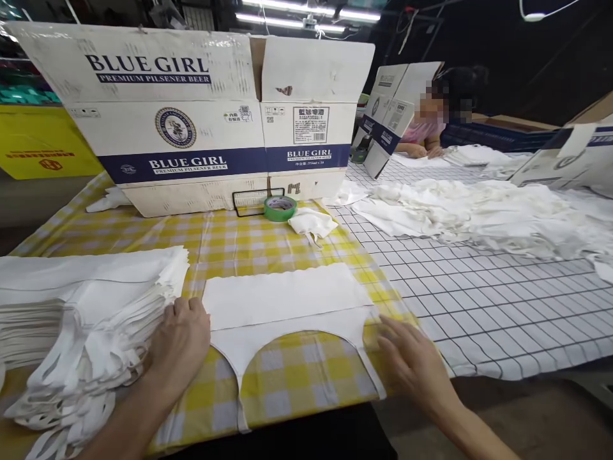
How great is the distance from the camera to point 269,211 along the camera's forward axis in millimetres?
578

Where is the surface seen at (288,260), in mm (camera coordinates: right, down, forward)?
(-44, 94, 476)

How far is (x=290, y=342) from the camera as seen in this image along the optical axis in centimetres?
33.6

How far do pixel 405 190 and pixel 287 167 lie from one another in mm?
408

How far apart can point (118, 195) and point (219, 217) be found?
311mm

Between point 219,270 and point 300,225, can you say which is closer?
point 219,270

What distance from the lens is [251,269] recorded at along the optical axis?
0.441m

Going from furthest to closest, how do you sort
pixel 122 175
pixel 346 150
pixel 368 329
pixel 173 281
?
pixel 346 150 → pixel 122 175 → pixel 368 329 → pixel 173 281

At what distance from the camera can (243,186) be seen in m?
0.542

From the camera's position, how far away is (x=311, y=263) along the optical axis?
476mm

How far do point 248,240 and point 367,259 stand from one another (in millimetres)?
304

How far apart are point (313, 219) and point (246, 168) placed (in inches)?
9.89

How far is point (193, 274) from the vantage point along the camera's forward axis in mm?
413

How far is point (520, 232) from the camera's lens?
56.0cm

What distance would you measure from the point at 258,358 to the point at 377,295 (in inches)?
10.32

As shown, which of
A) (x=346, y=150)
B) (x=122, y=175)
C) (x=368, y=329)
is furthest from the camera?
(x=346, y=150)

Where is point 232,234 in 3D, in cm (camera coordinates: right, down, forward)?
(-19.7, 1.7, 52.3)

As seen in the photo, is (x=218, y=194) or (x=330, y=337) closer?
(x=330, y=337)

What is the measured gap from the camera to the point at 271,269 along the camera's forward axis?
1.471ft

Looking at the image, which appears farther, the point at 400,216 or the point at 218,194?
the point at 400,216

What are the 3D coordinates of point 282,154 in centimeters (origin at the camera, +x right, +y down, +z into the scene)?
(-6.5, -26.7, 51.9)

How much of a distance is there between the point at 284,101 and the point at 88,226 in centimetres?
65.2

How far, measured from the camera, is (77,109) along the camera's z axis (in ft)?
1.070
